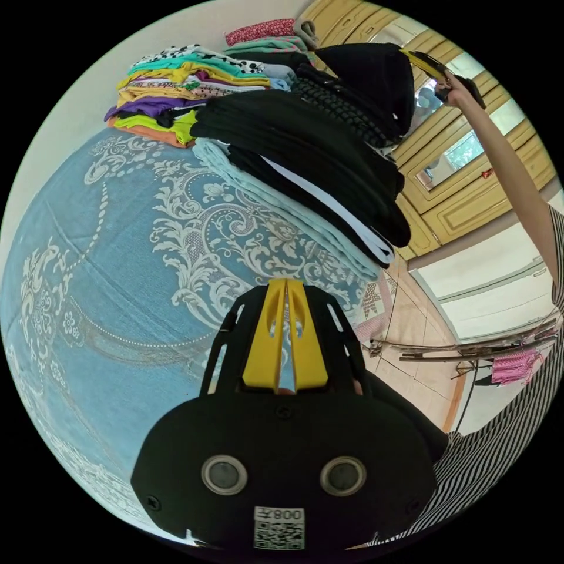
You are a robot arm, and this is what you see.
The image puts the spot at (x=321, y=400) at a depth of 5.0 cm.
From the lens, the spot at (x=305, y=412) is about 4.7 cm away.
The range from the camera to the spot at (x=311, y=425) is 4.3 cm.
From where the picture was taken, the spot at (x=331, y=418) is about 4.5 cm away.
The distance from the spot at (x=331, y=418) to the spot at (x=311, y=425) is 0.8 cm.
